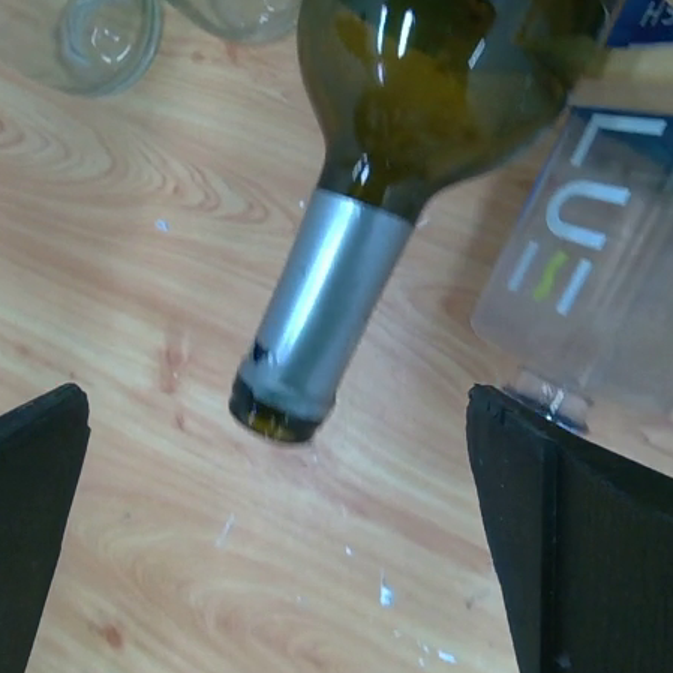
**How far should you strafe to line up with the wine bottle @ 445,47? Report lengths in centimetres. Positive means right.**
3.9

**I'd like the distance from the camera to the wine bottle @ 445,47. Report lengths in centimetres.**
14.7

